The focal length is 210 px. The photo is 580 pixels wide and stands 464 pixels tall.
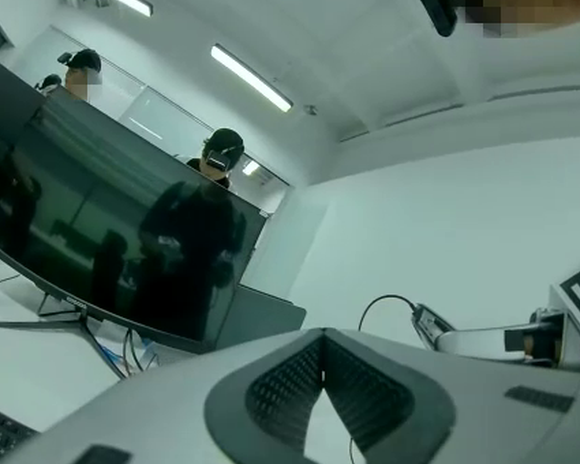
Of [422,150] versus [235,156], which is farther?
[422,150]

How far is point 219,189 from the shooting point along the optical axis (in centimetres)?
47.5

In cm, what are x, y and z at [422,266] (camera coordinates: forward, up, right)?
(120.9, -24.4, 89.1)

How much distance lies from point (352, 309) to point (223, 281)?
1336 millimetres

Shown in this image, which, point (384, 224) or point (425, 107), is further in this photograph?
point (425, 107)

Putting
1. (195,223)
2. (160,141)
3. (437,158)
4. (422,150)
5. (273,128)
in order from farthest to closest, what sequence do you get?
(273,128) > (160,141) > (422,150) > (437,158) > (195,223)

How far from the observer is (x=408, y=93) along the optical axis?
198.5cm

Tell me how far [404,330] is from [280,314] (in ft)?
3.120

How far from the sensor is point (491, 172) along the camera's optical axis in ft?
3.279

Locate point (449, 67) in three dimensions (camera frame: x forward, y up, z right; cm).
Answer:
(125.9, 158.3, 143.7)

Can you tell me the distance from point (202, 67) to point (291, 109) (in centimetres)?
149.4

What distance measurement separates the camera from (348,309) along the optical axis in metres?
1.558

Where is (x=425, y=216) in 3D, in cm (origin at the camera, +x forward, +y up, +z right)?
(134.9, 12.0, 101.7)

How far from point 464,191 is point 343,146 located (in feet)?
8.496

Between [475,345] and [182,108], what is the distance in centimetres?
332.4

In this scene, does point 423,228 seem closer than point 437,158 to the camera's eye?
Yes

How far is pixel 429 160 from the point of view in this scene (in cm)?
152.3

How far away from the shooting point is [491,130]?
1252 mm

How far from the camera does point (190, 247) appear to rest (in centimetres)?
44.1

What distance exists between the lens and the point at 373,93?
226.5 centimetres

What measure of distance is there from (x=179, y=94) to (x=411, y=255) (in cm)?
332.7

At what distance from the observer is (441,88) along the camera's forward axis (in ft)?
5.452

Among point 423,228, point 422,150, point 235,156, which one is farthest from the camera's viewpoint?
point 422,150
